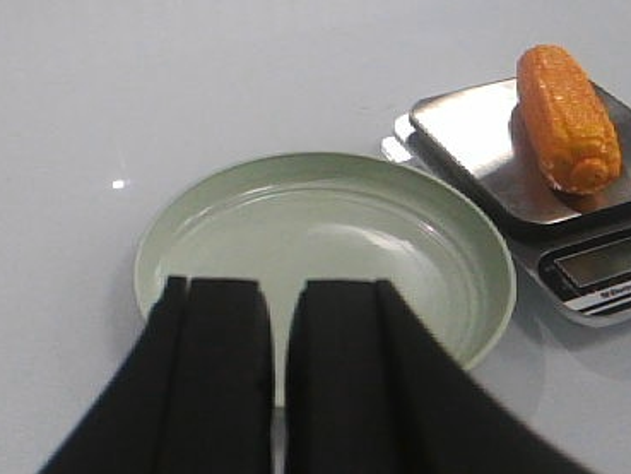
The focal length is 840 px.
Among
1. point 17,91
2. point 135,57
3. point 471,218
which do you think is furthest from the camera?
point 135,57

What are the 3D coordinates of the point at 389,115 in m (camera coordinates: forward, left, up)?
(0.611, -0.054, 0.089)

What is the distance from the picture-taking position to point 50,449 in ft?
1.277

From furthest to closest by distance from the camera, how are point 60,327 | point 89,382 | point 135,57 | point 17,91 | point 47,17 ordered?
point 47,17 > point 135,57 > point 17,91 > point 60,327 > point 89,382

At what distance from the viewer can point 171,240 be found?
470 millimetres

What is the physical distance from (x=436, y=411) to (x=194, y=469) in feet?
0.078

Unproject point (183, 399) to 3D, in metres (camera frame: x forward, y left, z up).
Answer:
(0.088, 0.014, -0.017)

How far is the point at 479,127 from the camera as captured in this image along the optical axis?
0.529 m

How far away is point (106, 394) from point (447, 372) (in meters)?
0.036

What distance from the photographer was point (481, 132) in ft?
1.719

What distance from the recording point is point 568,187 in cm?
46.3

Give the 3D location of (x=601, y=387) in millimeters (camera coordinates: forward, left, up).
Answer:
(424, -137, -71)

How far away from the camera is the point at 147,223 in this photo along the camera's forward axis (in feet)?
1.680

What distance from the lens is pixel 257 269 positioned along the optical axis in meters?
0.470

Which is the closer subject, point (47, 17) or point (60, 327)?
point (60, 327)

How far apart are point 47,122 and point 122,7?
20.1 cm

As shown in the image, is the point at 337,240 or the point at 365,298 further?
the point at 337,240

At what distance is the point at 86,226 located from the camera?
509 millimetres

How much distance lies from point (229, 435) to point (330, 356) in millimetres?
20

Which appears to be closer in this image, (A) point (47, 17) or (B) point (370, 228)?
(B) point (370, 228)

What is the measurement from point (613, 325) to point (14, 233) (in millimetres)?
342

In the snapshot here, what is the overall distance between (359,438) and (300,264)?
387 millimetres

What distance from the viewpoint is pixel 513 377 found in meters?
0.427
